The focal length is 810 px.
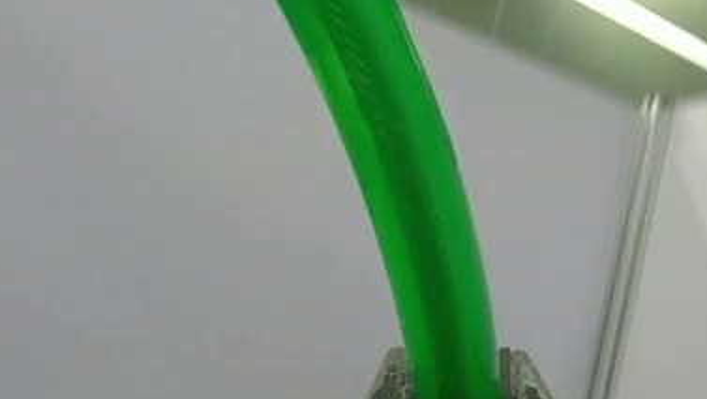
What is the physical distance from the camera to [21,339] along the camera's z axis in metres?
0.81

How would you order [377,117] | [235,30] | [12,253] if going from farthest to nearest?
[235,30] → [12,253] → [377,117]

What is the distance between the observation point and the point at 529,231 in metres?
1.01

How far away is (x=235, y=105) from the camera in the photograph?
888 mm

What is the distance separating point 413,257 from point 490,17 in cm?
294.7

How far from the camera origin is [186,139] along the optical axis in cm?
86.8

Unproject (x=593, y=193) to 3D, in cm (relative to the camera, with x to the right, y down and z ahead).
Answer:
(31.7, -0.8, 104.1)

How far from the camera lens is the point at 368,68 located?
0.10 m

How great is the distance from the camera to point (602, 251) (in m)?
1.04

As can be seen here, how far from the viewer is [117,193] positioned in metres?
0.84

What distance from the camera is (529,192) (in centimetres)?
100.9

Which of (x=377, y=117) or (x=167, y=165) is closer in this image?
(x=377, y=117)

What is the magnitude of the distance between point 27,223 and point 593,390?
69.0cm

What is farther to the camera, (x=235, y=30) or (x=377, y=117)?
(x=235, y=30)

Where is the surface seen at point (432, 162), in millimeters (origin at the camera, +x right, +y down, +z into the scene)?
(10, -5, 100)

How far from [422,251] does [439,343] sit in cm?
1.3

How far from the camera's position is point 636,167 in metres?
1.06

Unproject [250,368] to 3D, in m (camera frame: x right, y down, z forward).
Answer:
(-0.107, 0.181, 0.879)

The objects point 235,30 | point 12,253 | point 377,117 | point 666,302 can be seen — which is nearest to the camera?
point 377,117

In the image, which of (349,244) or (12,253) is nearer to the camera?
(12,253)

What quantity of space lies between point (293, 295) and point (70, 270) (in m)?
0.22

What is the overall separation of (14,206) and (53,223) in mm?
36

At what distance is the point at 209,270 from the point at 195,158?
116 millimetres
